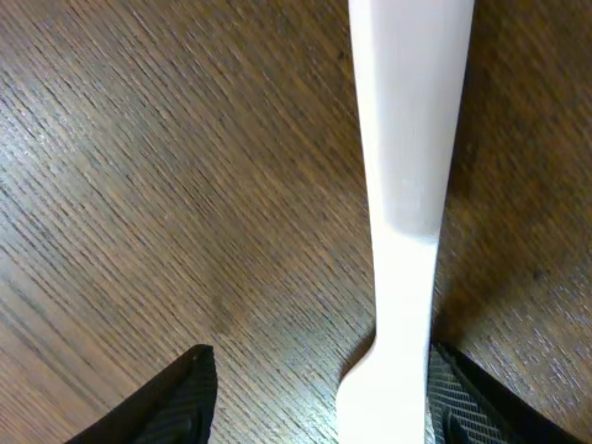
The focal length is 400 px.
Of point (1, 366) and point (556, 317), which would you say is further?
point (1, 366)

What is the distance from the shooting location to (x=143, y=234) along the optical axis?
0.100 m

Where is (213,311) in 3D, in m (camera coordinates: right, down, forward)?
(-0.020, 0.023, 0.103)

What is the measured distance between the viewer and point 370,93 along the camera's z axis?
7.5 centimetres

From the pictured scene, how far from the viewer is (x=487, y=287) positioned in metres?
0.085

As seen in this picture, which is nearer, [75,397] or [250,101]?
[250,101]

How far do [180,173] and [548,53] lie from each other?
3.07 inches

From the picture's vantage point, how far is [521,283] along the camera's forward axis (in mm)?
83

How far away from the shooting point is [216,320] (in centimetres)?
10.3

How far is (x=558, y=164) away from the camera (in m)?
0.074

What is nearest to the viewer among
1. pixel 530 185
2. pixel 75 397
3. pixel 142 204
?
pixel 530 185

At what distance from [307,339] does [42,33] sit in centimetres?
9.1

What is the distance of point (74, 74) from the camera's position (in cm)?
9.1

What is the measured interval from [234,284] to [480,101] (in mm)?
68

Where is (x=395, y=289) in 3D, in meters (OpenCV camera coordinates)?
(0.022, 0.015, 0.087)

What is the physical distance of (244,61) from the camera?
3.23 inches

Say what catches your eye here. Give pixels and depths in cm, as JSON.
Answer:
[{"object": "white handle", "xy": [408, 147], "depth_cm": 7.6}]

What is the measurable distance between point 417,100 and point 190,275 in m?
0.066
